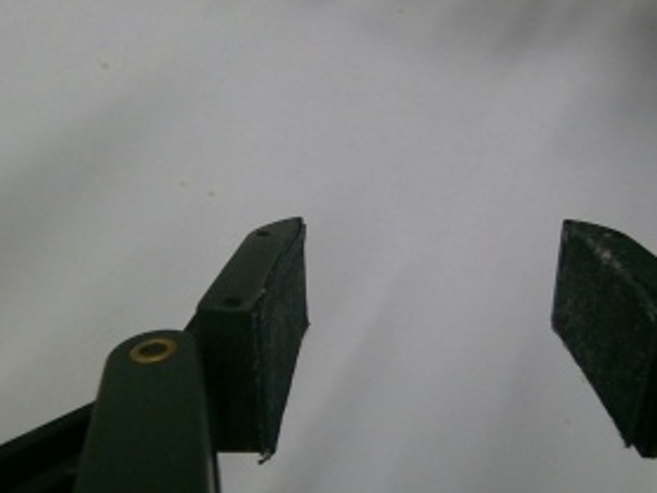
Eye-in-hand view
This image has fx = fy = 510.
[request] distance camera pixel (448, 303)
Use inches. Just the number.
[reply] 7.5
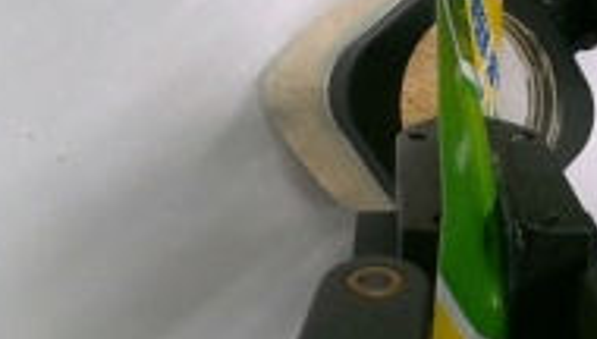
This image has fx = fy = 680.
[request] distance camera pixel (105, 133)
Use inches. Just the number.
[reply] 9.5
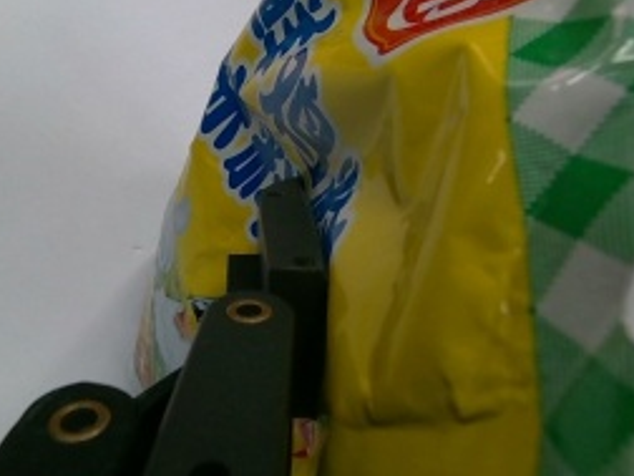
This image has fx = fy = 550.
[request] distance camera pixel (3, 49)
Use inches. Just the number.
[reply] 8.9
